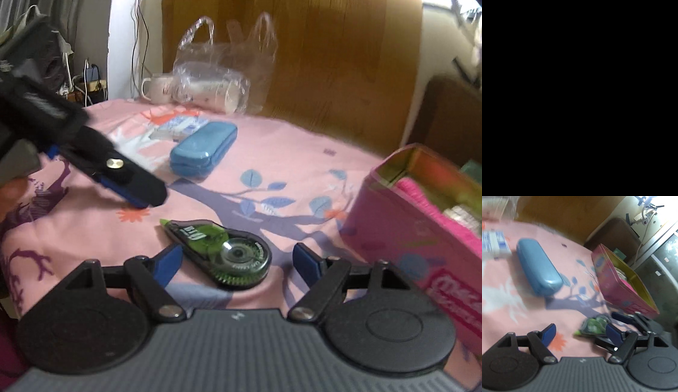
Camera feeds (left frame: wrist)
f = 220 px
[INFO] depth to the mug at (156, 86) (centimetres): 53.5
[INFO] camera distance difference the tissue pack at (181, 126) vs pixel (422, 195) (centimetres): 15.1
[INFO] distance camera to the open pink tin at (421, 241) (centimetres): 12.1
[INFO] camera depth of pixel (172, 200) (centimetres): 21.2
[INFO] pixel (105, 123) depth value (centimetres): 37.7
